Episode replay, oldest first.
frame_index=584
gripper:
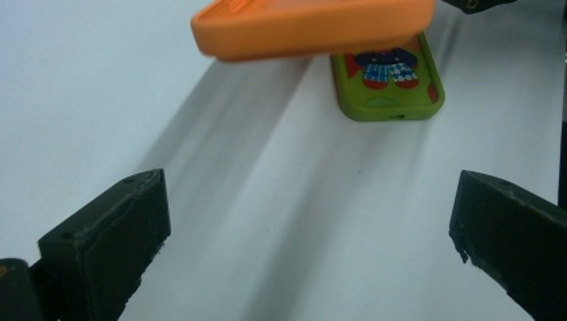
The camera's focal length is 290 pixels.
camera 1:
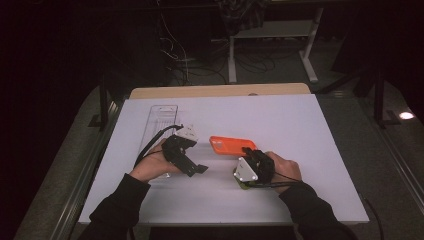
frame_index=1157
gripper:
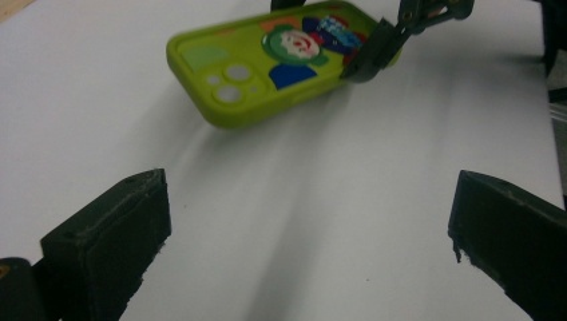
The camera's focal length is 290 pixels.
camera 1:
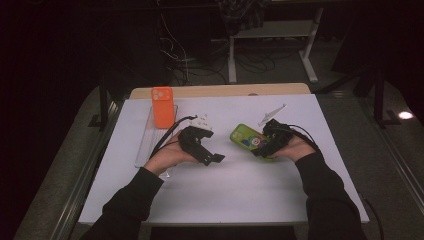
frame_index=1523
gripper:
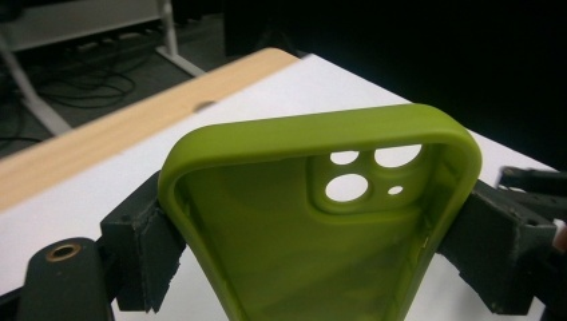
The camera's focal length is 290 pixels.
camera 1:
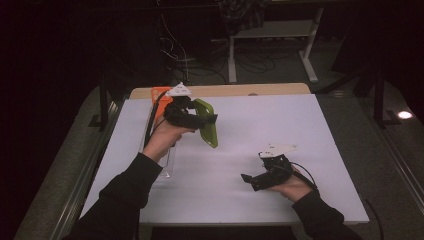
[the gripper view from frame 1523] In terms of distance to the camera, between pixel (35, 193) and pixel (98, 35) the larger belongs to pixel (98, 35).
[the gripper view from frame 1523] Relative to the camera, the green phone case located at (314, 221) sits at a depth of 9 centimeters.
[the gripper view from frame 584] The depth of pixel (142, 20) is 24 centimeters.
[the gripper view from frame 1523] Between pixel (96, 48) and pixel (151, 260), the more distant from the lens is pixel (96, 48).
